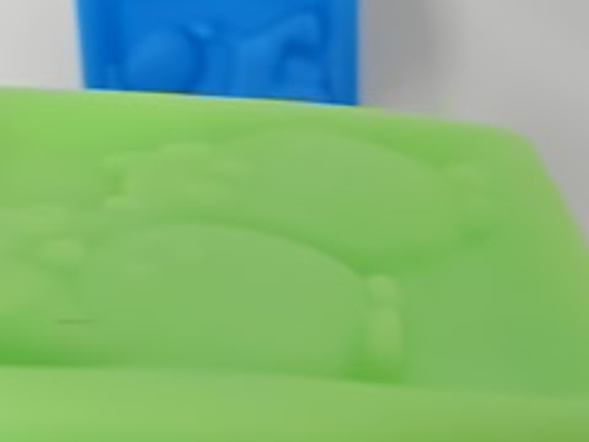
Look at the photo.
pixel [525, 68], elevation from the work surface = 0.000 meters
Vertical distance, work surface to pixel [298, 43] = 0.049 meters
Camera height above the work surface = 0.287 meters
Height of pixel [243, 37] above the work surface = 0.048 meters
